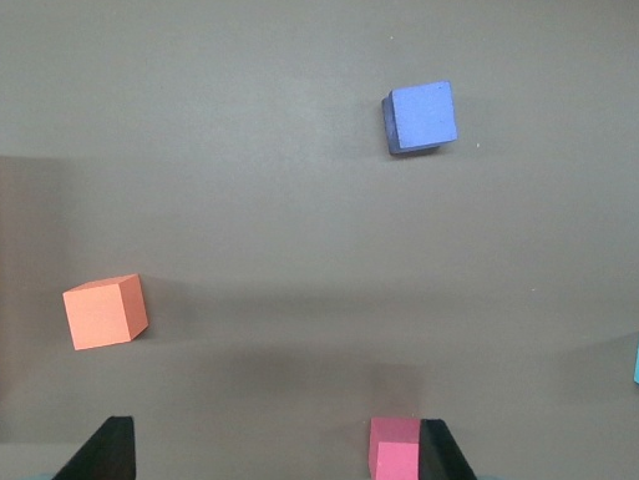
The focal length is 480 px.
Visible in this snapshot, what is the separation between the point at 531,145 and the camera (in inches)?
21.46

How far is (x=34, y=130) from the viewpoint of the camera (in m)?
0.524

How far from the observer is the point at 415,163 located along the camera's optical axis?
54.3 cm

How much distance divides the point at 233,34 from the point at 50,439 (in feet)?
1.690

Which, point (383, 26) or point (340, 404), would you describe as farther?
point (340, 404)

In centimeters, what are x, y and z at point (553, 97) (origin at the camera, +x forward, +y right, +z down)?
(54.1, 26.0, -15.8)

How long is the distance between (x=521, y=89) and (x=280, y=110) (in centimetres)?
26.7

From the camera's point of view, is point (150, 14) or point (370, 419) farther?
point (370, 419)

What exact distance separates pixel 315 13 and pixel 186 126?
187mm

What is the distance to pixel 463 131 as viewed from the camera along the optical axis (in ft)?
1.775

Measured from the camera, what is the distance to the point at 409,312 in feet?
1.837

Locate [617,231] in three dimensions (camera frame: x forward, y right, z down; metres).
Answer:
(0.559, 0.342, -0.010)

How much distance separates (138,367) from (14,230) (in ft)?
0.688

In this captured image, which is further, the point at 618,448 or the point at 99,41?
the point at 618,448

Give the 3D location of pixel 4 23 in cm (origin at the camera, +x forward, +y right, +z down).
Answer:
(51.2, -34.0, -23.4)

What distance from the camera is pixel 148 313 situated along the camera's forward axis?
54.9 cm

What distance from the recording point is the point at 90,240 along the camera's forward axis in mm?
539

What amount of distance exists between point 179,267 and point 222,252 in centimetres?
5.1

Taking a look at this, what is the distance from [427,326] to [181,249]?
297 millimetres

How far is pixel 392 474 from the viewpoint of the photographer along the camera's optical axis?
51.8 centimetres

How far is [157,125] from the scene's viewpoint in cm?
52.9
